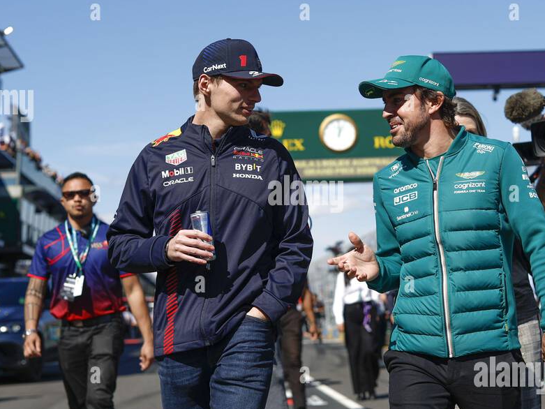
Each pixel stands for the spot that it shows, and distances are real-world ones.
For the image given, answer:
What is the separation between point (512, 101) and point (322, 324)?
47.9 m

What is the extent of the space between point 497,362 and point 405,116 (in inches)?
39.5

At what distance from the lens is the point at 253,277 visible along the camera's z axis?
3591 mm

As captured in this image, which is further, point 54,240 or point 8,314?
point 8,314

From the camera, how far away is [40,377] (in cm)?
1754

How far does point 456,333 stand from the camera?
3.39m

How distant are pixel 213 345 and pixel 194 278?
0.26 meters

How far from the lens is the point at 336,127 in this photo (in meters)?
28.1

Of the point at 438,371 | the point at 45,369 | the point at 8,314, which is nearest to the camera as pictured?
the point at 438,371

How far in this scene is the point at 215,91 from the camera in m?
3.76

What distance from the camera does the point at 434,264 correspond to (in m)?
3.49

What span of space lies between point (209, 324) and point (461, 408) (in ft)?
3.22

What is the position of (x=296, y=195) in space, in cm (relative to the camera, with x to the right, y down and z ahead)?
(9, -4, 377)

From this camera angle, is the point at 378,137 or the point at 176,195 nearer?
the point at 176,195

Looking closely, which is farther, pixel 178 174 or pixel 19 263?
pixel 19 263

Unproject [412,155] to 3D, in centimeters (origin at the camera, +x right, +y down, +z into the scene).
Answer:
(56, -20, 378)

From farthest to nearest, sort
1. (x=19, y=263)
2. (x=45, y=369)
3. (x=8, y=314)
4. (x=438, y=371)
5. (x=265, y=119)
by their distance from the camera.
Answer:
(x=19, y=263), (x=45, y=369), (x=8, y=314), (x=265, y=119), (x=438, y=371)

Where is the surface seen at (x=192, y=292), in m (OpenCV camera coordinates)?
(-0.30, 0.33, 3.57)

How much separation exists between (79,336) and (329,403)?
625 centimetres

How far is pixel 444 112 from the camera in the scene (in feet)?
12.4

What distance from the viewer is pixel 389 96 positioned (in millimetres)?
3685

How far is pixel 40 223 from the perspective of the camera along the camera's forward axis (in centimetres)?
5896

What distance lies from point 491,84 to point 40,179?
38.3 m
